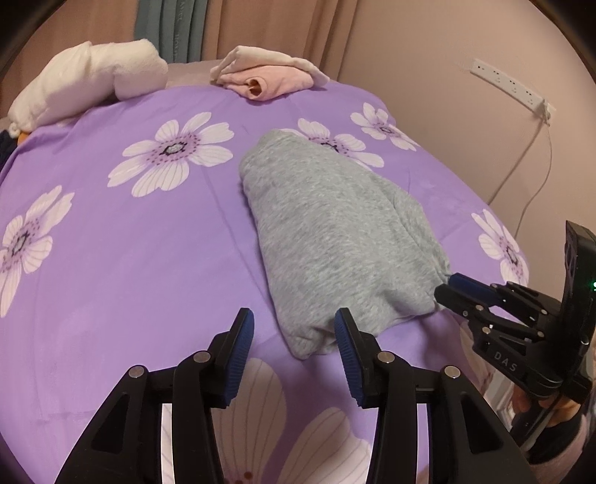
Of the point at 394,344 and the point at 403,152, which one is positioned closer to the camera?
the point at 394,344

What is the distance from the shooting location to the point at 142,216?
0.228 m

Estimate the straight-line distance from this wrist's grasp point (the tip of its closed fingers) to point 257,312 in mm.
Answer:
65

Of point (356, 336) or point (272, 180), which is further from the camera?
point (272, 180)

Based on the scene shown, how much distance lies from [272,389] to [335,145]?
43.7cm

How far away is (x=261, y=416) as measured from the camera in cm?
13.0

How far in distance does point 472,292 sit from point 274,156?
239mm

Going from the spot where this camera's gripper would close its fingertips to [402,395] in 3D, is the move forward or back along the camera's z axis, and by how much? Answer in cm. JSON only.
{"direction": "back", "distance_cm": 7.6}

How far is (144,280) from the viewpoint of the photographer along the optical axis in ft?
0.587

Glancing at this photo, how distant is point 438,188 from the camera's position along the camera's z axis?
1.356ft

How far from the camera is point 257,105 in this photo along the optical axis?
449 millimetres

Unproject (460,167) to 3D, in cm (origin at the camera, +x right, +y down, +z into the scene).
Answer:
(72.4, -38.9, 77.4)

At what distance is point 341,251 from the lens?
0.148 m

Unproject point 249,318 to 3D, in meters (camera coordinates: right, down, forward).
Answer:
(-0.024, 0.031, 0.108)

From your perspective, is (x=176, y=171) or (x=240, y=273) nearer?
(x=240, y=273)

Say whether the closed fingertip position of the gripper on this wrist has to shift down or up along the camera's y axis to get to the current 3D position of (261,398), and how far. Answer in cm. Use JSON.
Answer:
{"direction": "down", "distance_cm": 6.7}

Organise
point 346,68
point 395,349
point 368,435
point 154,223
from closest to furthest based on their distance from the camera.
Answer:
1. point 368,435
2. point 395,349
3. point 154,223
4. point 346,68

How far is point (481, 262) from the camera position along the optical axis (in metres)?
0.291

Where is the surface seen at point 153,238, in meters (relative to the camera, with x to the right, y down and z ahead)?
(-0.154, -0.019, 0.212)

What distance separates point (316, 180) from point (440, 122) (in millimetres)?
1032

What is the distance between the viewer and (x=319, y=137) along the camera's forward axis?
1.436 ft

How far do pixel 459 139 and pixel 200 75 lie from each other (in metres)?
1.073

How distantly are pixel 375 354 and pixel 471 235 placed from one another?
39.3 centimetres

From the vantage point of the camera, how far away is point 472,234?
13.16 inches

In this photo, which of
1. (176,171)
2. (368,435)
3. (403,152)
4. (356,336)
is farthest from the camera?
(403,152)

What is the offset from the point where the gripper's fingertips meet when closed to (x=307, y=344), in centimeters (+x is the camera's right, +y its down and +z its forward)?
(0.7, 2.7, 1.9)

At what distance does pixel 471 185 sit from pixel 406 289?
0.960 m
